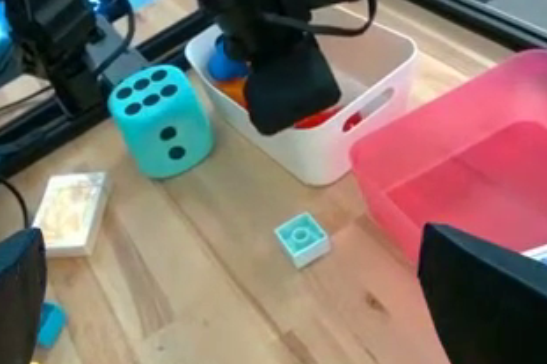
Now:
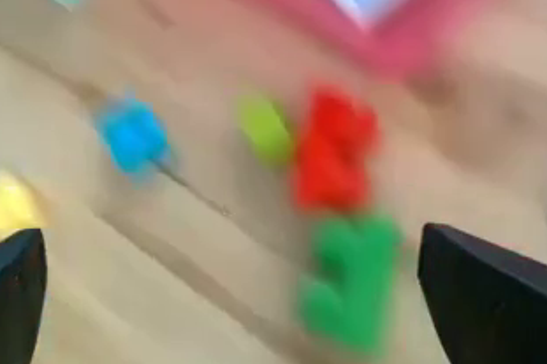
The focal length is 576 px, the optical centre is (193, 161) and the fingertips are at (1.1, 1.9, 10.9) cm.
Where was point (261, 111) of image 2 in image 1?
out of view
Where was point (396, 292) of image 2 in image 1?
out of view
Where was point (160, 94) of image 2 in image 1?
out of view
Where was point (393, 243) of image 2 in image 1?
out of view
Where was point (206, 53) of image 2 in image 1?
[412, 356]
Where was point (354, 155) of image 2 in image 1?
out of view
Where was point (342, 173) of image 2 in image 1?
out of view
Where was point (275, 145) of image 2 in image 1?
out of view
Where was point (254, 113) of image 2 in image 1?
out of view
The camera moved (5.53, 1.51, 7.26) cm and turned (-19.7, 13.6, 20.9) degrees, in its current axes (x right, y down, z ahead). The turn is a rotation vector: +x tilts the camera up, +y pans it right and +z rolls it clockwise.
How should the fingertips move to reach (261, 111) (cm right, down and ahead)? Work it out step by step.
In image 1: out of view, so can't triangulate
Estimated depth ≈ 30.4 cm
Right of the camera = (x - centre x) * depth / focal length = (261 - 193) * 30.4 / 576 = 3.6 cm
Down from the camera = (y - centre y) * depth / focal length = (111 - 161) * 30.4 / 576 = -2.6 cm
Offset = (right, down, depth) - fingertips = (3.6, -2.6, 30.4) - (1.1, 1.9, 10.9) = (2.5, -4.5, 19.5) cm
Between the fingers? no
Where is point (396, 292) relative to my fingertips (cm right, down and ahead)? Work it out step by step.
In image 1: out of view, so can't triangulate
Estimated depth ≈ 29.1 cm
Right of the camera ≈ 10.4 cm
Down from the camera ≈ 6.7 cm
Offset = (right, down, depth) - fingertips = (10.4, 6.7, 29.1) - (1.1, 1.9, 10.9) = (9.3, 4.8, 18.2) cm
Between the fingers? no
